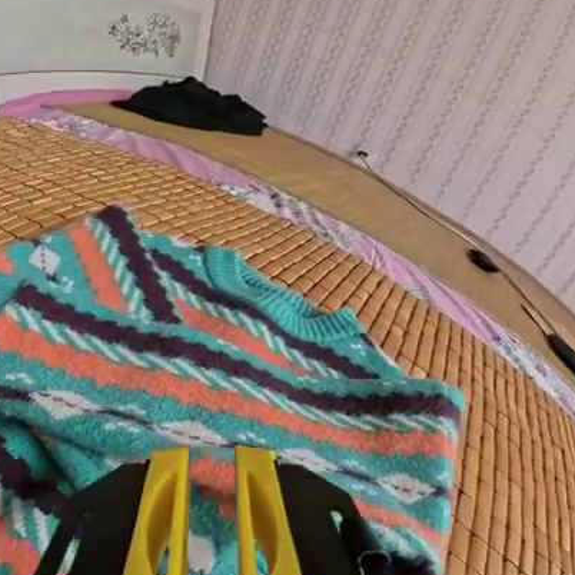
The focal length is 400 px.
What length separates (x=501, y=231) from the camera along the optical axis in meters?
1.605

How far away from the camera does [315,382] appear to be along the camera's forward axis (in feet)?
1.237

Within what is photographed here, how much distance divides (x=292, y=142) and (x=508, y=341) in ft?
3.687

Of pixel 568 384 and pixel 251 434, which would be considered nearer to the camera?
pixel 251 434

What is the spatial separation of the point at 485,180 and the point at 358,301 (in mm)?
1292

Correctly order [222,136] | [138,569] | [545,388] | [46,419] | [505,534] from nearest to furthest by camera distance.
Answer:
[138,569] < [46,419] < [505,534] < [545,388] < [222,136]

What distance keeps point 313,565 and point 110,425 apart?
0.650 feet

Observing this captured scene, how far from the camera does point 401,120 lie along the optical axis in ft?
5.393

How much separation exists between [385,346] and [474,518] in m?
0.242

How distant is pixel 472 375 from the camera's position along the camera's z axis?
0.577 meters

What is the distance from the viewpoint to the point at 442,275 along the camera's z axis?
0.918 metres

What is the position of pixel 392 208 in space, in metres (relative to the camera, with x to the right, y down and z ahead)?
(0.323, -0.257, 1.282)

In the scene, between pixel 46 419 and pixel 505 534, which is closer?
pixel 46 419

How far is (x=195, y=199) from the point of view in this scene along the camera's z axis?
2.367ft

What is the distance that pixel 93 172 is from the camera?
0.691 meters

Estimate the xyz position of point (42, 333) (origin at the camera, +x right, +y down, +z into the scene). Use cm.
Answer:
(-18.7, 2.4, 27.5)

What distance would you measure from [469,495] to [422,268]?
604 mm

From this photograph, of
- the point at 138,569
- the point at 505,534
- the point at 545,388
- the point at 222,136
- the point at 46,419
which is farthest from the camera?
the point at 222,136

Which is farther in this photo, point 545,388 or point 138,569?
point 545,388

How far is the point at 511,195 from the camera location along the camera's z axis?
155.4 centimetres

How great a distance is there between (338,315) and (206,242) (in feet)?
0.735

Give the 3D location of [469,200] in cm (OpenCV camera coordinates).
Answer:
(73.3, -39.3, 162.7)

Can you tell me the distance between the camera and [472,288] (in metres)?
0.956
